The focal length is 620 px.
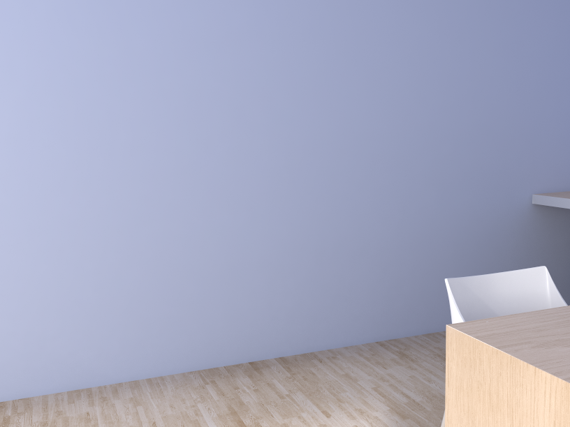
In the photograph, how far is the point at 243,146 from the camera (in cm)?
339

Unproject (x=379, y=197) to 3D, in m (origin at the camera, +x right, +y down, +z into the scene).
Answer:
(0.56, -0.09, 3.73)

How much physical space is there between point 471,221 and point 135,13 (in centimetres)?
238

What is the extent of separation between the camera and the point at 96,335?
3.22 m

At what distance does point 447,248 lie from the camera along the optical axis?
3954mm

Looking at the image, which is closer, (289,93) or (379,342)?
(289,93)

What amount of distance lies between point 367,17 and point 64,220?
201 cm

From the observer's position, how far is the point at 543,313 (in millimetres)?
2007

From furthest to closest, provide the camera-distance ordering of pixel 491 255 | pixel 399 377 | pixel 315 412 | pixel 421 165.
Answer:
1. pixel 491 255
2. pixel 421 165
3. pixel 399 377
4. pixel 315 412

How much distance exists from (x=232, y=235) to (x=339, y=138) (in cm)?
83

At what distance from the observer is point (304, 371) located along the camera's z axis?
3405 millimetres

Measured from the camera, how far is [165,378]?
334cm

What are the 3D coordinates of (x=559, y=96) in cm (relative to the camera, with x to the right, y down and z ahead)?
(178, -76, 413)

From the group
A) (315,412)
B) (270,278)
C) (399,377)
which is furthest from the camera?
(270,278)

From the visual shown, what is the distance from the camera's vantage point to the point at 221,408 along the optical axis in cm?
297

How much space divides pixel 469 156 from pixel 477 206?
12.9 inches

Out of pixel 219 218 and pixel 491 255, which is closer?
pixel 219 218

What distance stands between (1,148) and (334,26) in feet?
6.19

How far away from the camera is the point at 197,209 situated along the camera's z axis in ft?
10.9

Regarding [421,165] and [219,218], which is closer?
[219,218]

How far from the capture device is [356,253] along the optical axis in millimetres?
3724

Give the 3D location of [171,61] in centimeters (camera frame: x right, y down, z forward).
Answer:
(-59, -79, 319)

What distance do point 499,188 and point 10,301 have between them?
9.81 ft
